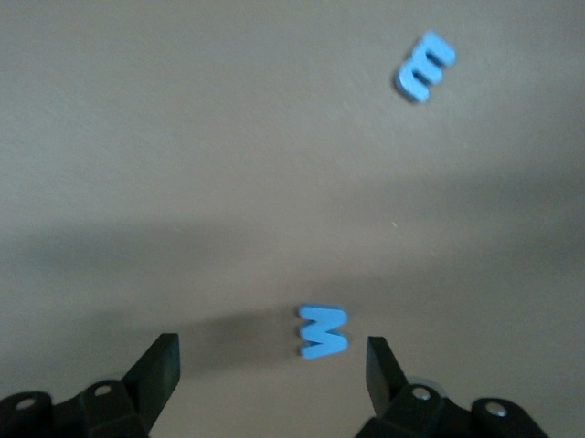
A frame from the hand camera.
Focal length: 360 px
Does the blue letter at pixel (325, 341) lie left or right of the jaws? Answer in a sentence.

The lateral correction needed for the blue letter at pixel (325, 341) is to the right.

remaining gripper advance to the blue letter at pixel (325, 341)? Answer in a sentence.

Depth-wise, along the approach, the blue letter at pixel (325, 341) lies in front of the fingers by 3.1 inches.

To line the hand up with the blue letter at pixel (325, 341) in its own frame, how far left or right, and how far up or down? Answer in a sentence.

In the gripper's frame, pointing the fingers straight at the blue letter at pixel (325, 341) calls for a shift of 1.2 inches right and 1.0 inches down.

